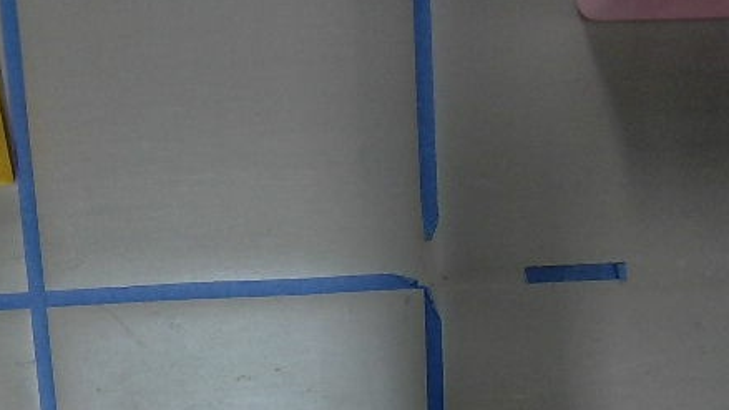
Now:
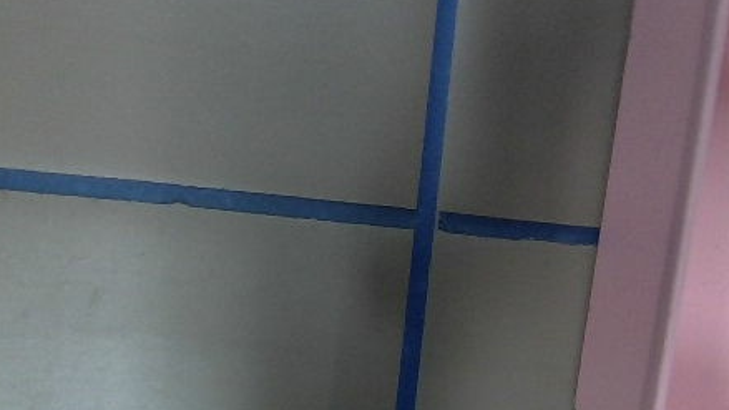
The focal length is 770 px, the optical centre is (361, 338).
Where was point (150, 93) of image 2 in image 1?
out of view
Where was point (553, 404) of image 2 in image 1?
[560, 7]
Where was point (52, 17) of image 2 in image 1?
out of view
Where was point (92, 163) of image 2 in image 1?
out of view
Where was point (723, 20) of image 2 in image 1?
out of view
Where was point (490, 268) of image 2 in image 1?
out of view
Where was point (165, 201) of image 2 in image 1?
out of view
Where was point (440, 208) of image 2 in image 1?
out of view
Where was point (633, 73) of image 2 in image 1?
out of view
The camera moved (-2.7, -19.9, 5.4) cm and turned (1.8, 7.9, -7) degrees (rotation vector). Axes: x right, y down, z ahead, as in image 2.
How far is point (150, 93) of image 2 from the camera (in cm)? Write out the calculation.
Match in image 1: out of view, so can't triangulate
Depth by eye ≈ 36.9 cm
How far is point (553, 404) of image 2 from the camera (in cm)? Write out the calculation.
Match in image 1: (560, 7)
Lens distortion: small
Corrected for the turn = (560, 7) rotated by (-1.8, -7.9, 7) degrees = (484, 63)
Parallax in y = 63 - 404 = -341 px
Pixels from centre = 63 - 338 = -275 px
Depth = (focal length * move down - pixels from centre * move ahead) / parallax = (770 * (-19.9) - (-275) * 5.4) / (-341) = (-15323 - (-1485)) / (-341) = -13838 / (-341) = 40.6 cm
